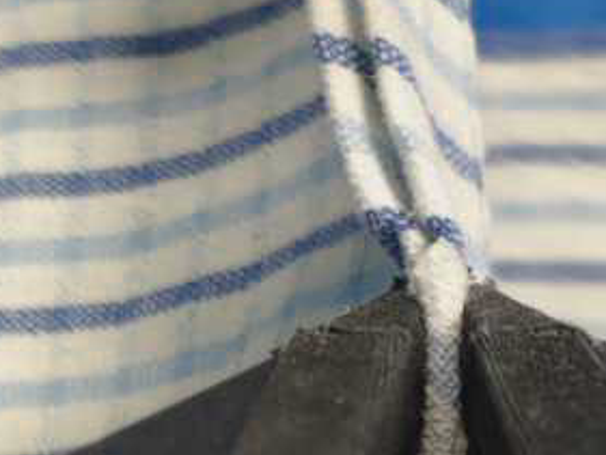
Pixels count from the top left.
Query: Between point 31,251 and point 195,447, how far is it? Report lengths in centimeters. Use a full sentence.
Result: A straight line from point 195,447 to point 31,251 would be 17.1 cm long.
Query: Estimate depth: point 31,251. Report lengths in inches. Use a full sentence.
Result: The camera sees point 31,251 at a depth of 10.6 in.
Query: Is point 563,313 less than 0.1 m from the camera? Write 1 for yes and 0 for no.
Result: 0
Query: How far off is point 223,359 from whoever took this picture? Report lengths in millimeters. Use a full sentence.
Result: Point 223,359 lies at roughly 250 mm from the camera.
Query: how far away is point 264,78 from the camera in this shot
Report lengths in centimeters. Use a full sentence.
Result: In this image, the depth of point 264,78 is roughly 26.9 cm.
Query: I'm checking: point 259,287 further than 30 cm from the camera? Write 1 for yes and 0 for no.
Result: 0
